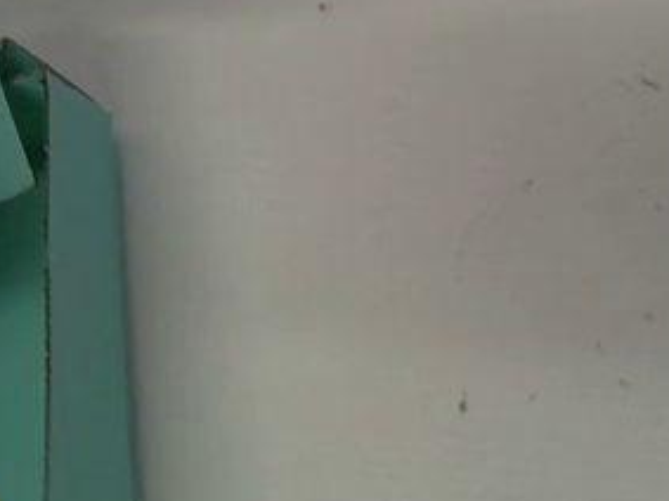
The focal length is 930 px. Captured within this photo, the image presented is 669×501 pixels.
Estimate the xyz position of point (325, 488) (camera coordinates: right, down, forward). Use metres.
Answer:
(-0.002, 0.059, 0.241)

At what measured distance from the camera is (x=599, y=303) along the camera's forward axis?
225 mm

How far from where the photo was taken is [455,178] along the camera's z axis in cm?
24.7

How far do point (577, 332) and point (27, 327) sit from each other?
154 mm

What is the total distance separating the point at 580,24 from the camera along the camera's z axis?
24.4cm

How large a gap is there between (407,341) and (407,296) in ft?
0.04

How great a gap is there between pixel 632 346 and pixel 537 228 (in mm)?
38

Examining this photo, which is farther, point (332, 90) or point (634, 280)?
point (332, 90)

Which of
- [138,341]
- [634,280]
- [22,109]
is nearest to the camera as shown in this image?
[634,280]

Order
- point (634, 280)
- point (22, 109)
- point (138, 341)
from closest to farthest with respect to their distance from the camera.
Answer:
point (634, 280) → point (22, 109) → point (138, 341)

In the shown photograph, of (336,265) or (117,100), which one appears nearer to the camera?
(336,265)

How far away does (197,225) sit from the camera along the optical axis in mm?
274

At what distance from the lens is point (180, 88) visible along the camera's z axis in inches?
11.40

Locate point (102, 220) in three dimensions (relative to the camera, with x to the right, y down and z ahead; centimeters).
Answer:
(-6.5, -0.9, 26.9)

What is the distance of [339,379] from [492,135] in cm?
7.6

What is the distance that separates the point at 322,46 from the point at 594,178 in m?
0.09

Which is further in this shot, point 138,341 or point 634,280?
point 138,341

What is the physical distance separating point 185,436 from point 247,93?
100 mm

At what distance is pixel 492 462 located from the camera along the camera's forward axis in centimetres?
22.6

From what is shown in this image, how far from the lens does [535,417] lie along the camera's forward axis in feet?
0.74

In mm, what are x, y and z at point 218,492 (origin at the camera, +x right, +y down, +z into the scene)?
(-29, 62, 251)

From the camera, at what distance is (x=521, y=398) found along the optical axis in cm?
22.7

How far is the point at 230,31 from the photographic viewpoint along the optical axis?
28.8 cm
